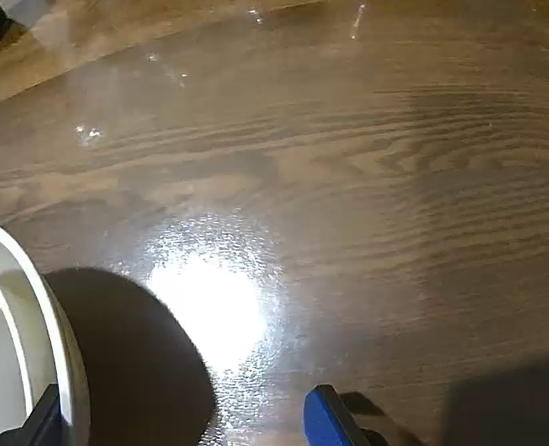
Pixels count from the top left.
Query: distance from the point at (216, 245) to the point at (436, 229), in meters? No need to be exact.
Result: ~0.08 m
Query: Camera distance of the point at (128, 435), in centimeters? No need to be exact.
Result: ~14 cm
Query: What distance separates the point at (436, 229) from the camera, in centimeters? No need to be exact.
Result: ~14 cm
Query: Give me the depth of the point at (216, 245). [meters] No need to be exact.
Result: ~0.16 m
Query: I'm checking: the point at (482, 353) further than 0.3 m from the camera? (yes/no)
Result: no
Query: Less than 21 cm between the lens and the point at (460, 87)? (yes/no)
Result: yes
